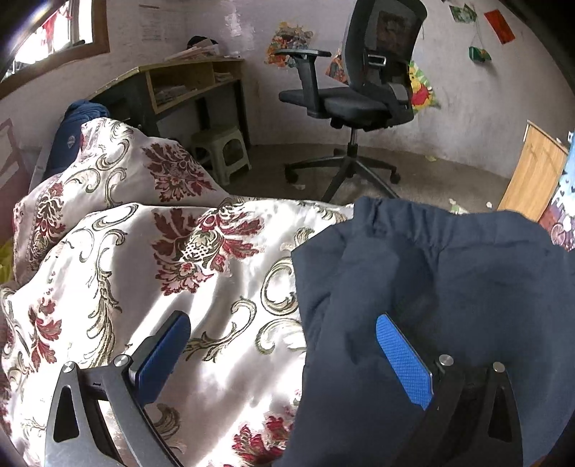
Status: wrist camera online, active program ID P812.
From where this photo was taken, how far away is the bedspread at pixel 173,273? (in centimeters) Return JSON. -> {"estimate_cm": 22.7}
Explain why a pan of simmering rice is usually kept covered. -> The lid traps steam so the rice cooks evenly without drying out.
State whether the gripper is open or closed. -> The gripper is open.
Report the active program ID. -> The active program ID is P812.
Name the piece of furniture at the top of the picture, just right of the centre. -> It is a black office chair on wheels.
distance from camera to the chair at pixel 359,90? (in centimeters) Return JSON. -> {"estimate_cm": 53.2}
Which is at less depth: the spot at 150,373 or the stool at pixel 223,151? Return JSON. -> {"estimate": "spot at 150,373"}
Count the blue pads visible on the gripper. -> Two blue pads.
